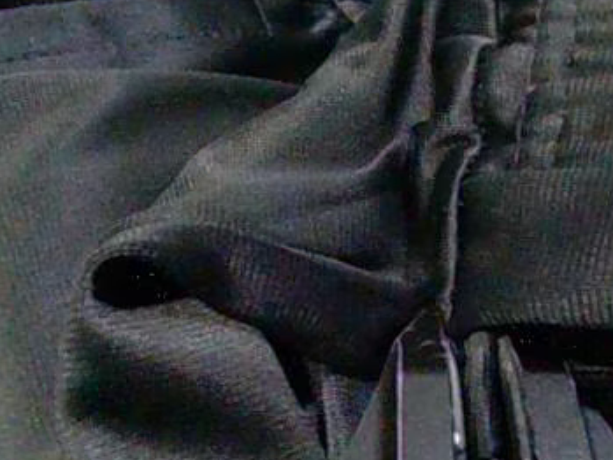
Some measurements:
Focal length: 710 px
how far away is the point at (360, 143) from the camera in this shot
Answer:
127 millimeters
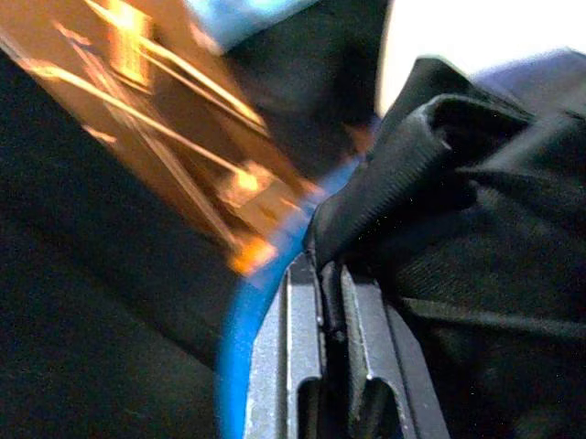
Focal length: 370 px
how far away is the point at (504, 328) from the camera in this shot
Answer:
88 millimeters
